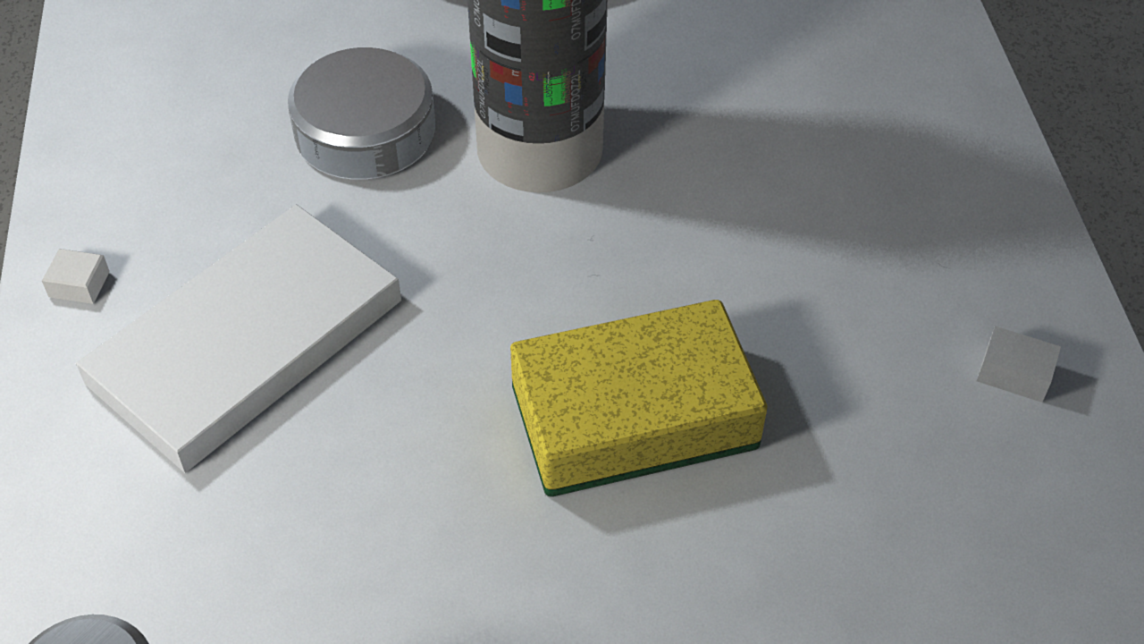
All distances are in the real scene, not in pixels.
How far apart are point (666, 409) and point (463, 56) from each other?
32.3 centimetres

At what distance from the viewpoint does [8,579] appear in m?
0.696

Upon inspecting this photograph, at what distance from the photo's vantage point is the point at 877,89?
91.3 centimetres

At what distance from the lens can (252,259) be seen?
796 mm

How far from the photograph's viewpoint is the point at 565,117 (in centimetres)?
81.4

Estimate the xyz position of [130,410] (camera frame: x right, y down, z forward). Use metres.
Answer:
(-0.222, 0.045, 0.734)

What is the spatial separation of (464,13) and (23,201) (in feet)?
0.988

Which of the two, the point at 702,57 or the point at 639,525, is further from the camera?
the point at 702,57

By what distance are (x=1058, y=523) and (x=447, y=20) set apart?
1.625 ft

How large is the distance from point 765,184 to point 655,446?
0.217 metres

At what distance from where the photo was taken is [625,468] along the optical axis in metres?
0.723

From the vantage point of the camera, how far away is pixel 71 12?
95.6 centimetres

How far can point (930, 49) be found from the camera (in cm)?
93.7

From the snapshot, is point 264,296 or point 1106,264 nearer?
point 264,296

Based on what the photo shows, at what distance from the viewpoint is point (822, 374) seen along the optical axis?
775 mm

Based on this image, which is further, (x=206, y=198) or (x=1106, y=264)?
(x=1106, y=264)

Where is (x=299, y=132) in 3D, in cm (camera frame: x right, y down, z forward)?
(-15.8, -11.0, 84.9)
